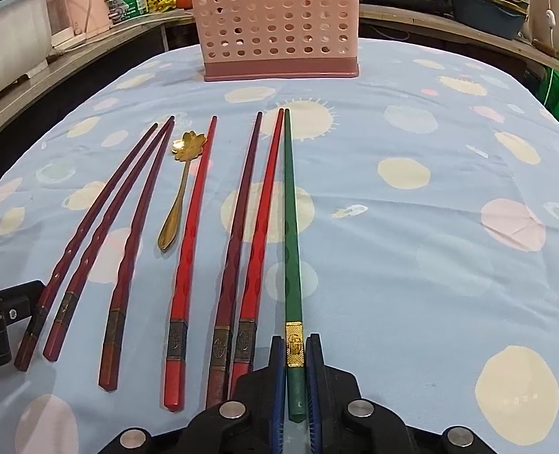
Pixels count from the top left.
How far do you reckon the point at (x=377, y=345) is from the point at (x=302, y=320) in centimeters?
3.4
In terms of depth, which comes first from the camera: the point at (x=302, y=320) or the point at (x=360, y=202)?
point at (x=302, y=320)
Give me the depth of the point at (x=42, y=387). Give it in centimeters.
11.6
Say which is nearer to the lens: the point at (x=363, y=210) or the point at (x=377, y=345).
point at (x=377, y=345)
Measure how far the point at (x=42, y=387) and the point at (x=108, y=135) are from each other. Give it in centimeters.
25.4
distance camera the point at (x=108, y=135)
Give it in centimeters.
29.2
